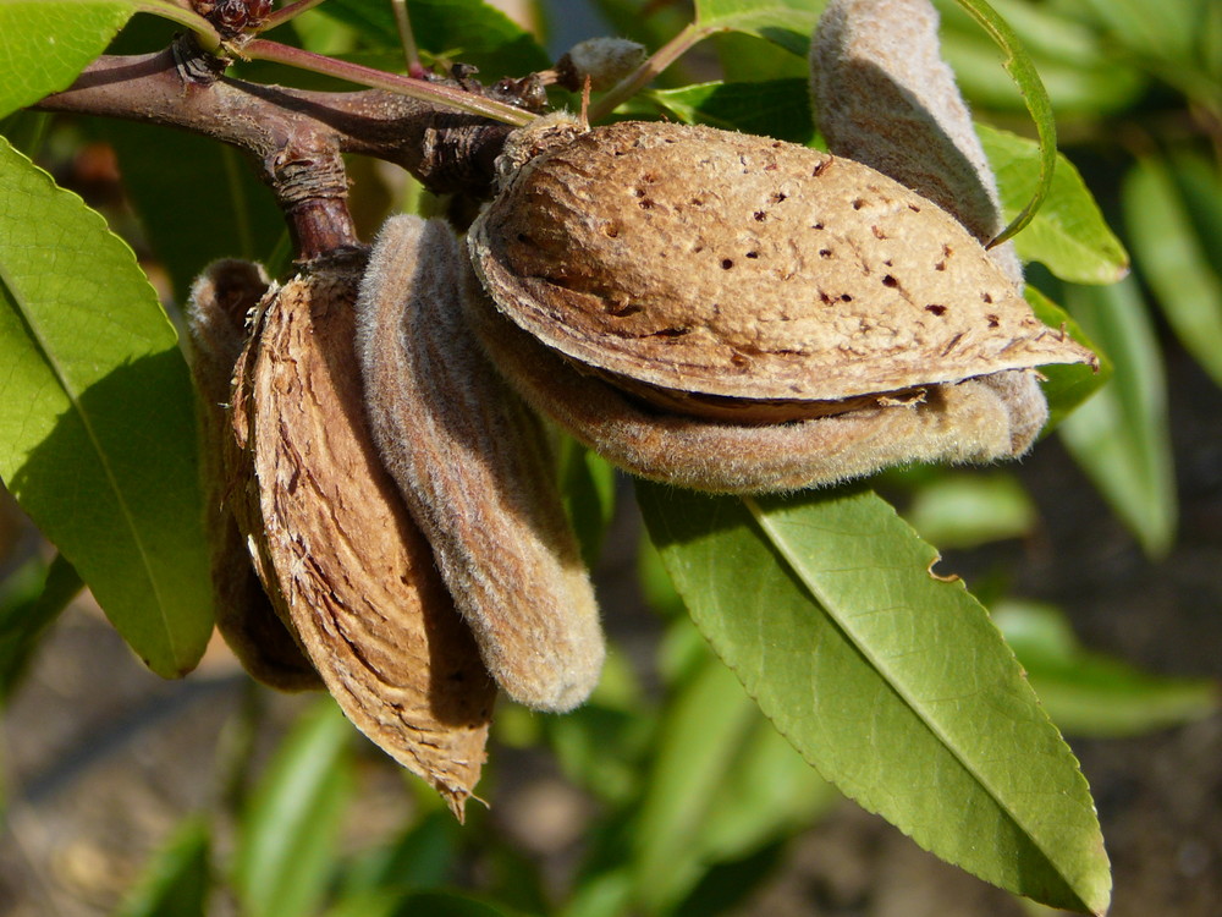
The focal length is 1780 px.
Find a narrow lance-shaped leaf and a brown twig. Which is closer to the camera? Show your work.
Narrow lance-shaped leaf: pixel (1126, 415), depth ≈ 16.9 cm
Brown twig: pixel (291, 131), depth ≈ 9.8 cm
Depths: 9.8 < 16.9
Answer: brown twig
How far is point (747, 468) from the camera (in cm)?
8.7
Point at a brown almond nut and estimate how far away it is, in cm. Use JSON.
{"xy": [748, 312], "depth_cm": 8.3}
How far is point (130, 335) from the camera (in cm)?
9.9
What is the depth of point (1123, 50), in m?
0.169
